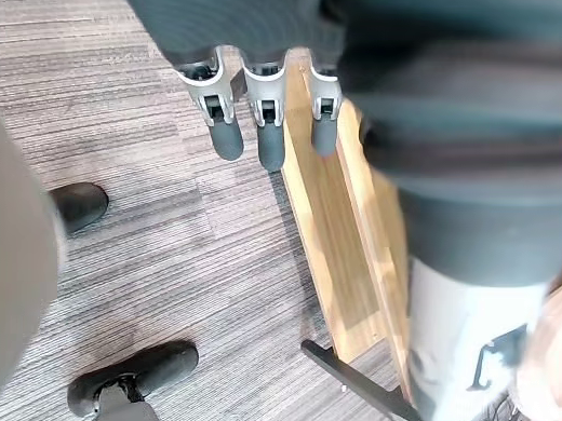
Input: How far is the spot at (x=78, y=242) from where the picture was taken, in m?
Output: 0.500 m
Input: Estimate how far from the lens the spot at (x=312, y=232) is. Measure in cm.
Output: 56.5 cm
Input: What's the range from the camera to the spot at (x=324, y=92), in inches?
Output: 5.1 in
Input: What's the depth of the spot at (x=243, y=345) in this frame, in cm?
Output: 61.8 cm
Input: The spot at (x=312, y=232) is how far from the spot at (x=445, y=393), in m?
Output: 0.501 m
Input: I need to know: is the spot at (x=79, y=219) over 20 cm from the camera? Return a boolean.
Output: true
